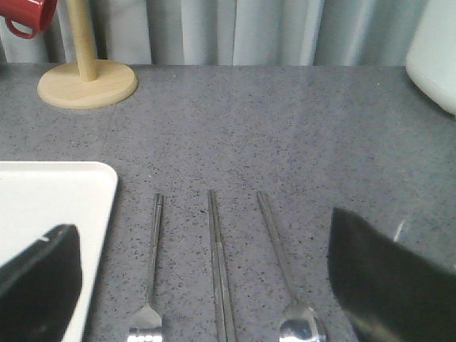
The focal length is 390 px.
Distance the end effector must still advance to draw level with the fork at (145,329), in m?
Approximately 0.131 meters.
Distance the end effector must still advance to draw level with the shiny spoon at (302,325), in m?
Approximately 0.139 meters.
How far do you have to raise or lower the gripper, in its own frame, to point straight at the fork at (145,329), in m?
You'd move 0.166 meters down.
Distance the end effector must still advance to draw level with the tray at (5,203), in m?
Approximately 0.256 meters.
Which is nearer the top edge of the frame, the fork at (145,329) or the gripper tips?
The gripper tips are closer to the top edge than the fork at (145,329).
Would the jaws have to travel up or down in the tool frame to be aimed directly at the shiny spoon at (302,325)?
Move the gripper down.
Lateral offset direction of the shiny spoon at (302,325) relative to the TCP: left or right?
Right, judging by the image.
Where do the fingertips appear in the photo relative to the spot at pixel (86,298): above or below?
In the photo, the fingertips are above the spot at pixel (86,298).
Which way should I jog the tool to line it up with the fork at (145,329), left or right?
For the fork at (145,329), it's left.
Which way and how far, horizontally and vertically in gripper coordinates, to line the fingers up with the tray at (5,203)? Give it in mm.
Go 205 millimeters left and 128 millimeters down.
